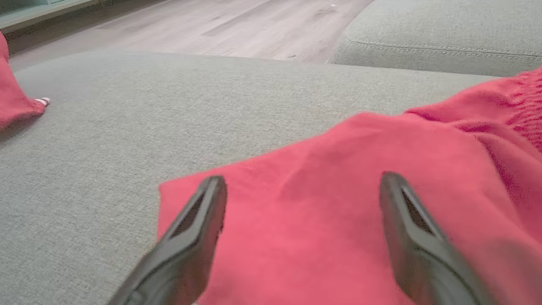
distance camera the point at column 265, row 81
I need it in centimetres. 36.3 centimetres.
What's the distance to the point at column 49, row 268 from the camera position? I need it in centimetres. 20.1 centimetres.
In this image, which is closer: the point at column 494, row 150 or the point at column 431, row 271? The point at column 431, row 271.
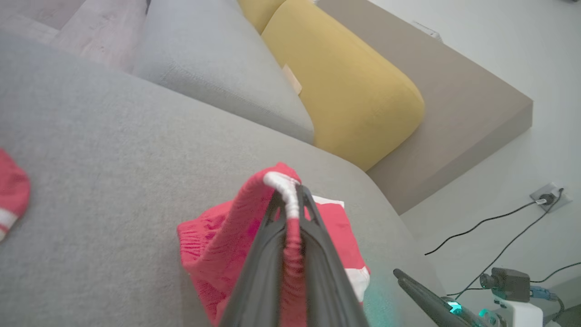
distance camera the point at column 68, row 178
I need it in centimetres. 17.3 centimetres.
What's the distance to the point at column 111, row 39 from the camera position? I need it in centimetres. 97.7 centimetres.
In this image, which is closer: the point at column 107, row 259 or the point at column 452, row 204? The point at column 107, row 259.
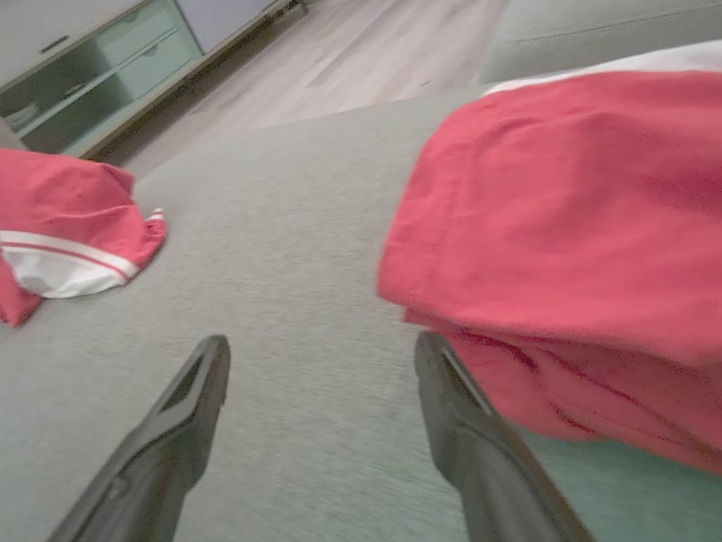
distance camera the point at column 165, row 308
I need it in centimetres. 29.4 centimetres.
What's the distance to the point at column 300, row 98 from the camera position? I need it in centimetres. 180.7 centimetres.
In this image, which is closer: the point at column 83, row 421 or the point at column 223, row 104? The point at column 83, row 421.
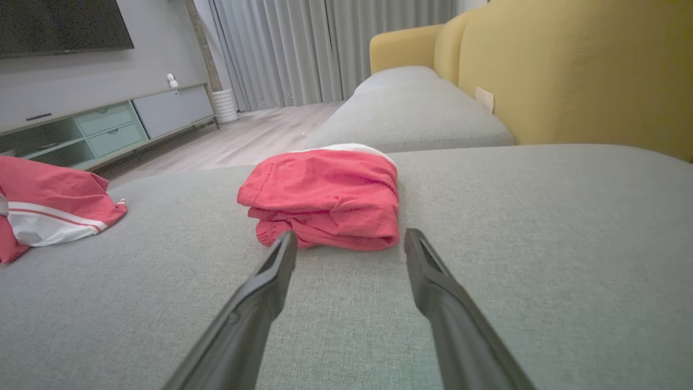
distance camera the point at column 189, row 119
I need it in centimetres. 262.4 centimetres.
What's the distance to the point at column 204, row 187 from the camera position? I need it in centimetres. 43.3 centimetres.
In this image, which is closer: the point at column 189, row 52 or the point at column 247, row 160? The point at column 247, row 160.
